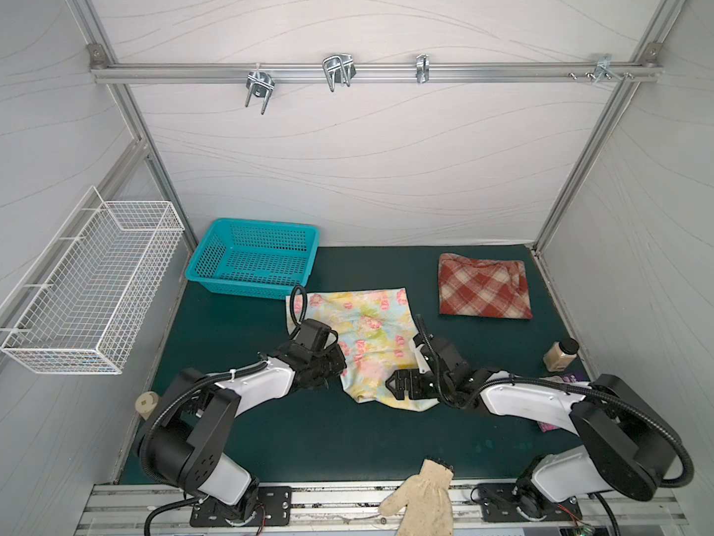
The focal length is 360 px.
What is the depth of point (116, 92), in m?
0.845
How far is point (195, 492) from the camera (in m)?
0.451
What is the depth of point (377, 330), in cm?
100.1
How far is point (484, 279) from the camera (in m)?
1.110
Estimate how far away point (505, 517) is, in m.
0.738
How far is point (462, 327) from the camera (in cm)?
105.0
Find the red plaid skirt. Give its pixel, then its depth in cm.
(482, 288), 109.9 cm
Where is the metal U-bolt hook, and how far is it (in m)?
(260, 83), 0.804 m
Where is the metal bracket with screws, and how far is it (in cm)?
(603, 69), 78.5 cm
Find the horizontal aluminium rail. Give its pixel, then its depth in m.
(355, 71), 0.787 m
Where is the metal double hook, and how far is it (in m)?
(340, 67), 0.789 m
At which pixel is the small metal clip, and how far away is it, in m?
(422, 70), 0.801 m
